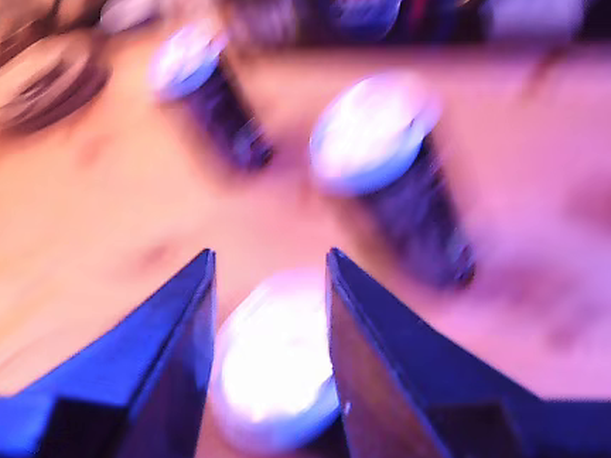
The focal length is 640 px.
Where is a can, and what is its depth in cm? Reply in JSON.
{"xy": [191, 71], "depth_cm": 45.6}
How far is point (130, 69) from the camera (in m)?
0.788
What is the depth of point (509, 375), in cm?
30.9
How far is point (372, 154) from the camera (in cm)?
30.0
